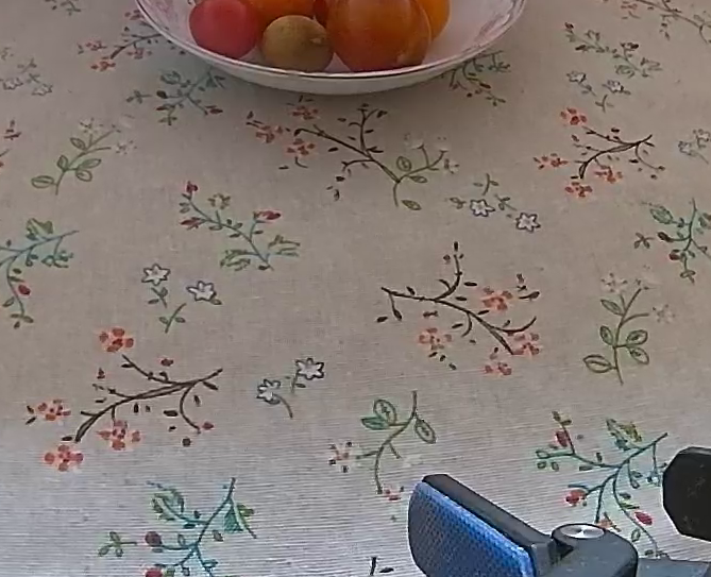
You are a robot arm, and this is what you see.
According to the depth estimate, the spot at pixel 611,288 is 27.8 cm from the camera.
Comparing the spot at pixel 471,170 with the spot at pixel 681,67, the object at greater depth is the spot at pixel 681,67.
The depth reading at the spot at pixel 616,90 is 34.9 cm.
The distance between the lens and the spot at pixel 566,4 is 39.5 cm.
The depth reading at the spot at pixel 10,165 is 30.1 cm.
